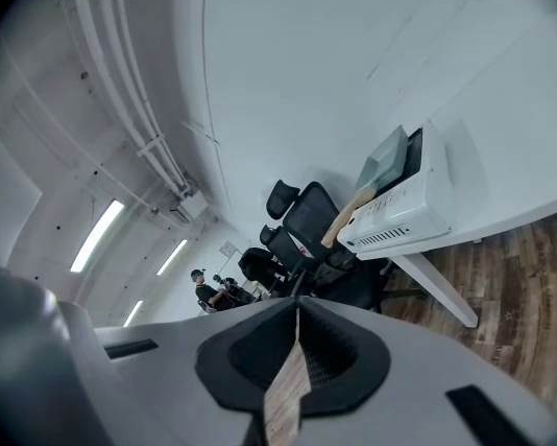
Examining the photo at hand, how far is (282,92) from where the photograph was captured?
2.530 feet

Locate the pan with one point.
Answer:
(386,156)

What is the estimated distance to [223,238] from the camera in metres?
5.456

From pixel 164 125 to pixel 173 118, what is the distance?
595 millimetres

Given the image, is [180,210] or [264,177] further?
[180,210]

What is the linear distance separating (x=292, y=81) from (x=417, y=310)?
1.562 metres

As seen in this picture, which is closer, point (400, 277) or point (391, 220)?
point (391, 220)

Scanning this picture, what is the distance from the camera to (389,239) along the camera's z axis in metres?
0.272

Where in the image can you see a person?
[203,291]

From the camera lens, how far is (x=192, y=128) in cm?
179.2

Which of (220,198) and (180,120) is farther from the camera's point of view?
(220,198)

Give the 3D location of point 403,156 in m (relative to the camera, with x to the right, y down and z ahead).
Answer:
(0.278, -0.152, 0.273)

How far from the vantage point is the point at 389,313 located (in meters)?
0.883

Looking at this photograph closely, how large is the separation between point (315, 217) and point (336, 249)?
287 millimetres

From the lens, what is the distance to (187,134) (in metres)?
1.994

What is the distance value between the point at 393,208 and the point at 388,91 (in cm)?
62.5

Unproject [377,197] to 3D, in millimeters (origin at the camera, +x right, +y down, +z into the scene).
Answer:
(234, -60, 328)

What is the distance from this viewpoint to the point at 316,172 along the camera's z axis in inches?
45.43

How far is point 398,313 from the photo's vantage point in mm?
811
